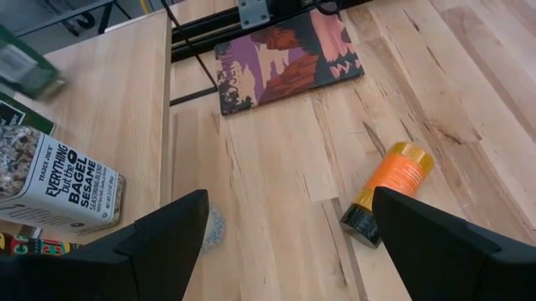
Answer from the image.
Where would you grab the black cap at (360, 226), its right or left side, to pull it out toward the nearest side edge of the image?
Right.

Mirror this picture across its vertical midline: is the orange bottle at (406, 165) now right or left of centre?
Left.

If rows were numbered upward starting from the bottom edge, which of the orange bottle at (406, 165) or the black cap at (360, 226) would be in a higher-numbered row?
The orange bottle.

